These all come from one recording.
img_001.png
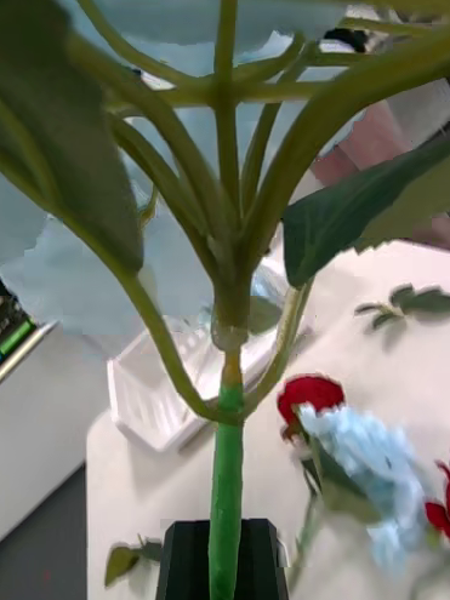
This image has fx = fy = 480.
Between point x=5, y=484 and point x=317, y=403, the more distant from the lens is point x=5, y=484.
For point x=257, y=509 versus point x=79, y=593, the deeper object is point x=79, y=593.
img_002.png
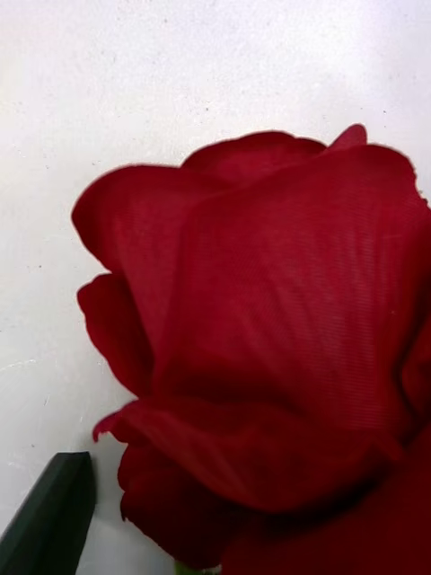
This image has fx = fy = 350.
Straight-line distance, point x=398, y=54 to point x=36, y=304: 14.4 cm.
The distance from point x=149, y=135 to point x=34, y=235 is 4.9 cm.
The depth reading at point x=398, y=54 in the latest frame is 11.6 cm.
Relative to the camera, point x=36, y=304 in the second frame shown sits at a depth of 11.0 cm.
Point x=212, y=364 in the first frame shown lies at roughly 91.2 cm from the camera.
